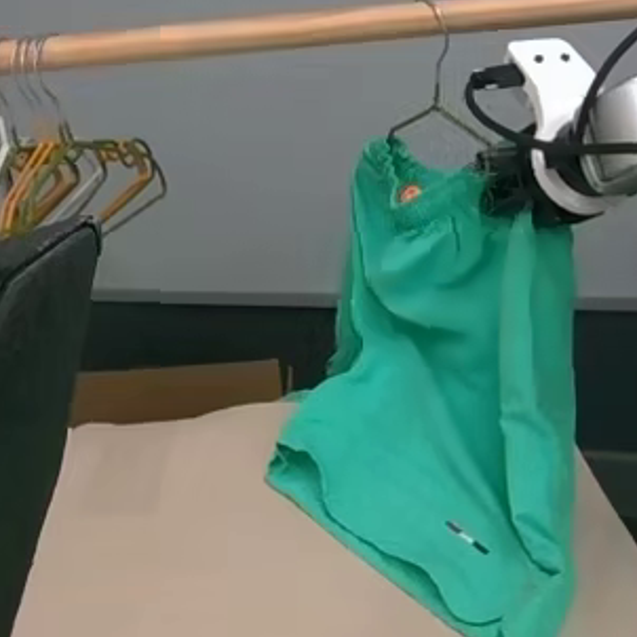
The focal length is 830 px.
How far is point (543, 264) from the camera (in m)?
0.507
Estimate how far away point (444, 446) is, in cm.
58.1
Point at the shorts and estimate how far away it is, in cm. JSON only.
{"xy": [450, 389], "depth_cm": 59.2}
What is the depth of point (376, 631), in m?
0.455
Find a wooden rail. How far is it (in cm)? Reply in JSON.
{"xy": [378, 26], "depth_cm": 60.0}
